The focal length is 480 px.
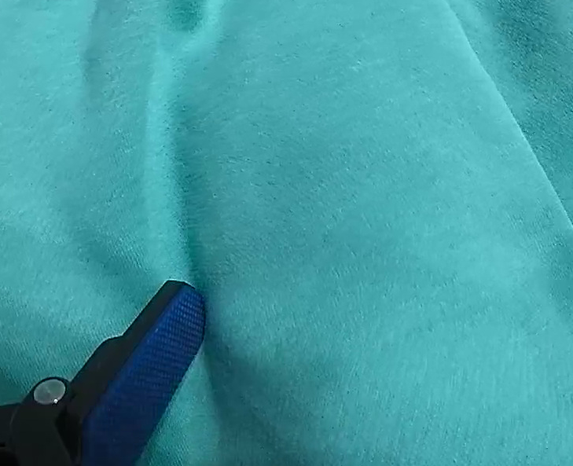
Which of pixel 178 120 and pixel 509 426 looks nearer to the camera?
pixel 509 426

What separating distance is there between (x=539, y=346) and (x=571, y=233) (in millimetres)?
28

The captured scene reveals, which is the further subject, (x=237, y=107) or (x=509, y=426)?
(x=237, y=107)

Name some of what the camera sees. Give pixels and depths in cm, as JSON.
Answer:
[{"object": "teal sweatshirt", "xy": [332, 86], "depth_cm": 10.6}]

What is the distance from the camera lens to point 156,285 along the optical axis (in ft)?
0.354

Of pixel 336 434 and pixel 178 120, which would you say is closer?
pixel 336 434

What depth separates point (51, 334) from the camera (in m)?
0.100

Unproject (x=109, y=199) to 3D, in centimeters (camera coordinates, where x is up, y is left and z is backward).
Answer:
(0.6, 4.3, -11.1)

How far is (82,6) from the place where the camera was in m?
0.131

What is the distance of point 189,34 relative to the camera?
123mm

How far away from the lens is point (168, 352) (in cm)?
9.5

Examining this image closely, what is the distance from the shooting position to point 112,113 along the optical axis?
0.380 ft

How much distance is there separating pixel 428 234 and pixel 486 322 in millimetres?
20

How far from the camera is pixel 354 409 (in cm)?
8.5

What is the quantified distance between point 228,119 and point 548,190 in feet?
0.246

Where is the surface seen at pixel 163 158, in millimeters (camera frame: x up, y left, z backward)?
(17, 30, -114)

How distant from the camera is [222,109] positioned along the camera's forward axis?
0.113 metres
